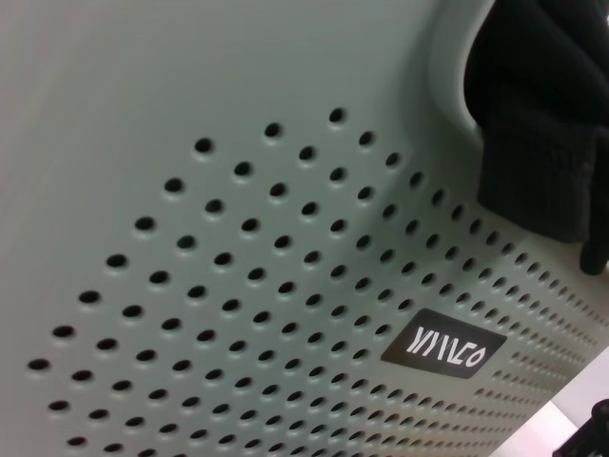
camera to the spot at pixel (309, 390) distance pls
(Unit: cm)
16.2 cm
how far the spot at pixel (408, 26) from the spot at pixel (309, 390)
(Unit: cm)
9.9 cm
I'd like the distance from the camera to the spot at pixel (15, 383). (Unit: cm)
11.4 cm
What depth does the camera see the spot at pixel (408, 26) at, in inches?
4.4 in
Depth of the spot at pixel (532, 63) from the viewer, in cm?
11.6 cm
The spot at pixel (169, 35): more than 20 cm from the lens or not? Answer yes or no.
no
